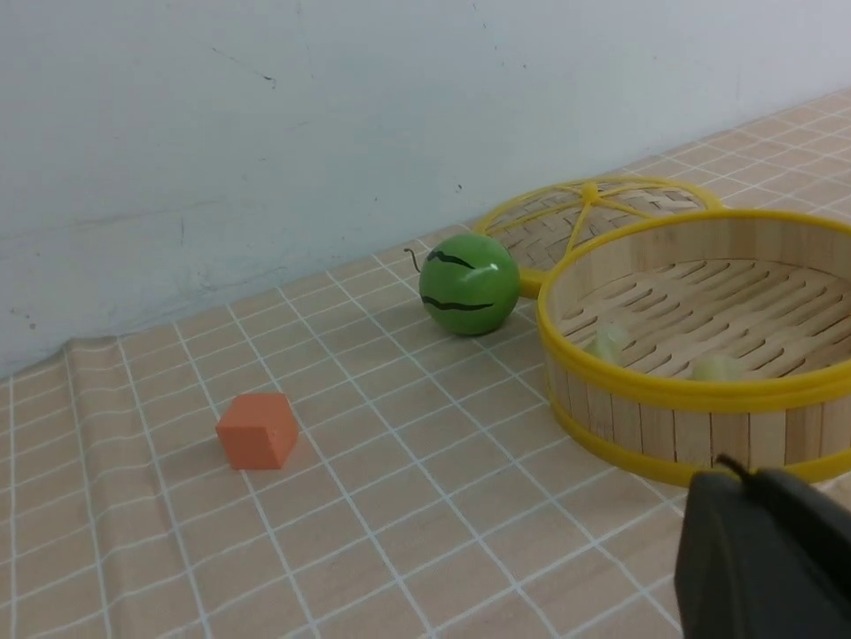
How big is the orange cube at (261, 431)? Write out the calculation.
Actual size ≈ 5.2 cm
Opposite edges: (216, 431), (297, 431)
Size in pixels = 297 − 216 = 81 px
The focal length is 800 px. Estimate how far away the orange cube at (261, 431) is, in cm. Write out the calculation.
Depth = focal length × actual size / size in pixels = 800 × 5.2 / 81 = 51.4 cm
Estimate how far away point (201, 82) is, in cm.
66.5
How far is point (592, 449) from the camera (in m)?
0.469
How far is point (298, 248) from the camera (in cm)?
75.8
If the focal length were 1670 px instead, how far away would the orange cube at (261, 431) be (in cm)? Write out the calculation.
Depth = focal length × actual size / size in pixels = 1670 × 5.2 / 81 = 107.2 cm
